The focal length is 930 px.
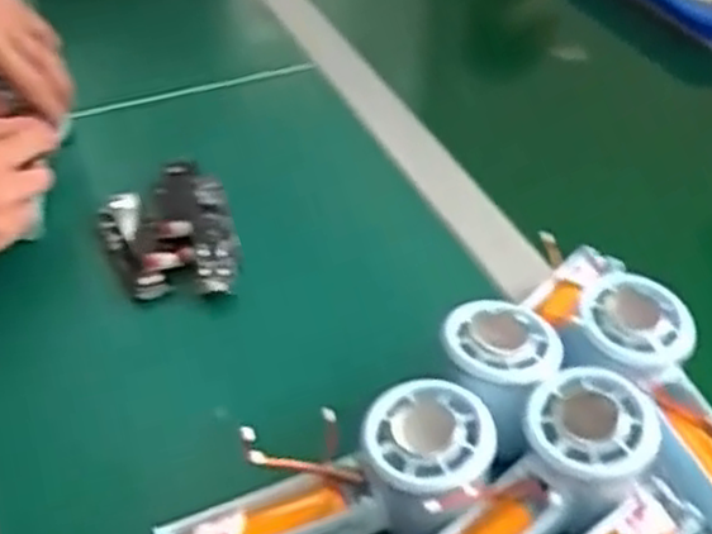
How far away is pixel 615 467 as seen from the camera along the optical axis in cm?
41.5

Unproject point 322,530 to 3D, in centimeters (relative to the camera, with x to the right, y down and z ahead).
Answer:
(-1.4, 11.4, 43.1)

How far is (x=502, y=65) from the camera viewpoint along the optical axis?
56.49 inches

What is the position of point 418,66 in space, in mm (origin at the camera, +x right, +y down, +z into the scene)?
(102, -325, 1480)

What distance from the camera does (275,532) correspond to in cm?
42.6

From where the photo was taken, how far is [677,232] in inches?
60.75

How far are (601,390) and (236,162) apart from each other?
0.395 m

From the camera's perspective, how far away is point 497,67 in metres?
1.443

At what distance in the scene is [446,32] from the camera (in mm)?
1402

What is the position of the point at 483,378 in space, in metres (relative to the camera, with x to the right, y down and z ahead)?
(0.061, 0.052, 0.453)

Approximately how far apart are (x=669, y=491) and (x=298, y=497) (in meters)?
0.168

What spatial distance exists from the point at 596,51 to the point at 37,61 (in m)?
0.924

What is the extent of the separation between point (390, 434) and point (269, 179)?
0.358 m

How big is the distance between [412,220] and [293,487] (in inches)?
13.21

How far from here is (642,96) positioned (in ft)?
4.563

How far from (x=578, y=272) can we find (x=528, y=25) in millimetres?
871

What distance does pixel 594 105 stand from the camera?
4.722ft

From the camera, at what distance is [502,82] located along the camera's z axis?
1.471 meters
